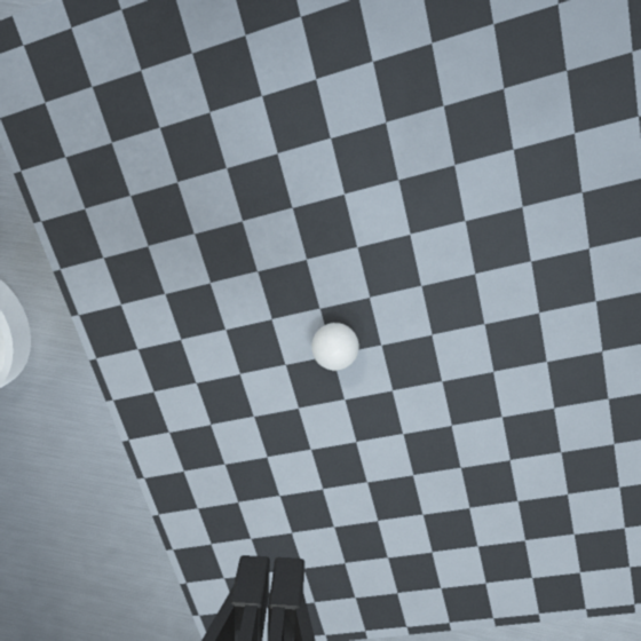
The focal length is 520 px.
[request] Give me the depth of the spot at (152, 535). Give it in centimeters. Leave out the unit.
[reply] 37.8
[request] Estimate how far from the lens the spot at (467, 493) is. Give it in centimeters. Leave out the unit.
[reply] 33.6
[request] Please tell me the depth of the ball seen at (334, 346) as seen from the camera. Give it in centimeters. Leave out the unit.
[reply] 29.0
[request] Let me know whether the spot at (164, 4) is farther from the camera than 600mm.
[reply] Nope
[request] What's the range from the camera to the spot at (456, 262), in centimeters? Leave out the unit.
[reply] 29.4
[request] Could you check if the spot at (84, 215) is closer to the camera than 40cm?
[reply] Yep
